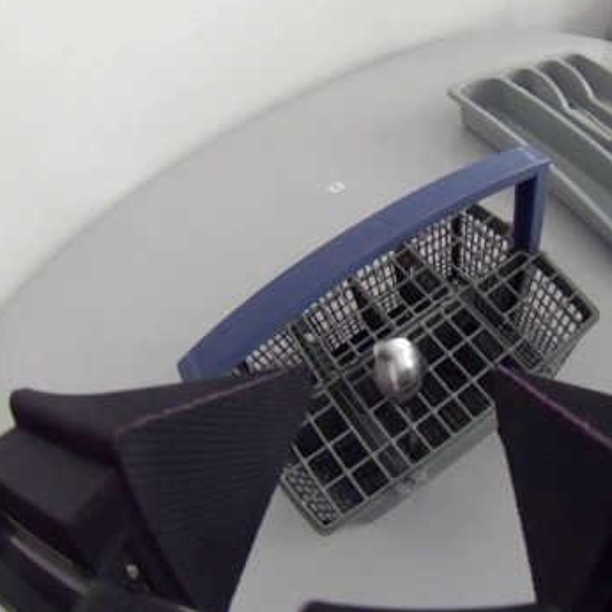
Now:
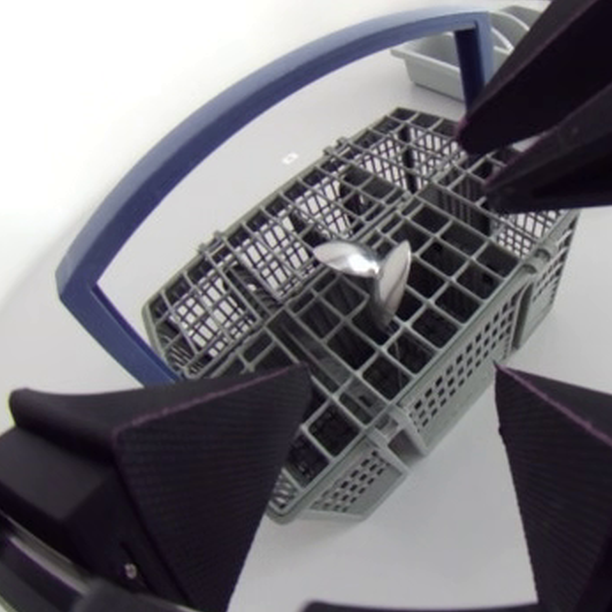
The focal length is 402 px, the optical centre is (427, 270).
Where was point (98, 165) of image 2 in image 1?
[149, 150]
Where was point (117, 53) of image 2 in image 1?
[178, 47]
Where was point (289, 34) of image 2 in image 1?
[351, 44]
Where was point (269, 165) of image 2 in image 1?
[316, 193]
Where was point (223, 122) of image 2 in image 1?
[289, 310]
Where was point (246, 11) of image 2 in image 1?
[311, 17]
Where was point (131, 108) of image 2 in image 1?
[187, 101]
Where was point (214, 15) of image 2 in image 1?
[279, 18]
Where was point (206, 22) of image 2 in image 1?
[269, 24]
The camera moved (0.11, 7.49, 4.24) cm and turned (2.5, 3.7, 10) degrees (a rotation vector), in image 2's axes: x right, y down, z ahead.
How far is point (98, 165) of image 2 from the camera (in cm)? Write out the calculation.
Match in image 1: (149, 150)
Lens distortion: too large to triangulate
Depth by eye ≈ 45.4 cm
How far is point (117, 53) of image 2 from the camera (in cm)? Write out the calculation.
Match in image 1: (178, 47)
Lens distortion: too large to triangulate
Depth by eye ≈ 39.2 cm
